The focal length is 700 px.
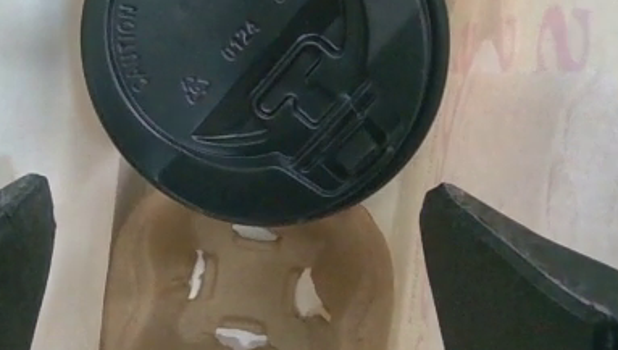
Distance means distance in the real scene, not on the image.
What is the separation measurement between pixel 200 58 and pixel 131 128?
0.95 inches

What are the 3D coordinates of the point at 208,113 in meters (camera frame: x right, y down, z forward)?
(-0.024, -0.015, 0.164)

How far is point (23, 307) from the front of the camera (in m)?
0.129

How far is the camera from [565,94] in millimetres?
163

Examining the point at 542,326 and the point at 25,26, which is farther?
the point at 25,26

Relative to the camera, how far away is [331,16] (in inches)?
6.16

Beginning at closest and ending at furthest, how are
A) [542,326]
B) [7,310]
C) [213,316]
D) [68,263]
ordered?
[542,326] → [7,310] → [68,263] → [213,316]

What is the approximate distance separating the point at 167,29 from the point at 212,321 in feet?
0.381

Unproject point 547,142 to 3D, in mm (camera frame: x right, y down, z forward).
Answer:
(57, -8, 171)

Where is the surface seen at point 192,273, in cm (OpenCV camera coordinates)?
(-4.0, 3.3, 23.9)

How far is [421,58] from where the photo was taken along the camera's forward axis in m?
0.158

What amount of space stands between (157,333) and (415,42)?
0.459 ft

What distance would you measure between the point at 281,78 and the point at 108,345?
5.05 inches

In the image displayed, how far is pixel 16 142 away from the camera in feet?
0.518

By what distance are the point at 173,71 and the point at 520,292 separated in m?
0.095

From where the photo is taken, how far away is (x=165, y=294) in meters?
0.239

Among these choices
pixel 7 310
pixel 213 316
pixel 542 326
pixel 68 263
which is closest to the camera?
pixel 542 326

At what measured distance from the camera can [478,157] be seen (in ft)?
0.692

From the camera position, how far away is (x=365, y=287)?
25.1cm

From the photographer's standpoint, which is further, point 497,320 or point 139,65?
point 139,65

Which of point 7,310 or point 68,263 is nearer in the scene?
point 7,310

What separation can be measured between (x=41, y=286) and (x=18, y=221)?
21mm

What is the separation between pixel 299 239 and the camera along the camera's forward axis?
0.802 ft
